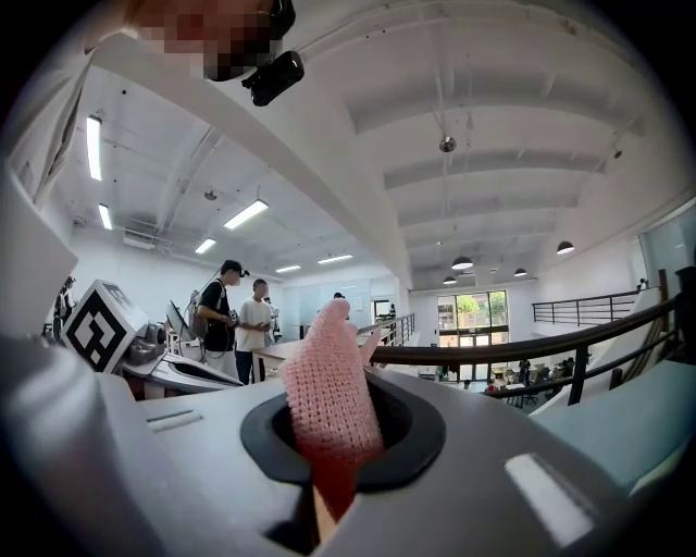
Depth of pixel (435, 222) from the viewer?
It's 4.36 metres away.
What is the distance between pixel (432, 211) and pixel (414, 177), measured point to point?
Somewhere around 1.52 metres.
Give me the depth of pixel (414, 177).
Estimated at 2.87 metres.
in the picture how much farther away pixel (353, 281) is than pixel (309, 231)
Looks like 1.18 metres.
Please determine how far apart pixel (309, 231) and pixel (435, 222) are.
3.87 metres
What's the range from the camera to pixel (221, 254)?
It's about 5.36 metres away.
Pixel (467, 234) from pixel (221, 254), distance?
About 8.82 metres apart.
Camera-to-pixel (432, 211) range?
Around 4.03 metres.
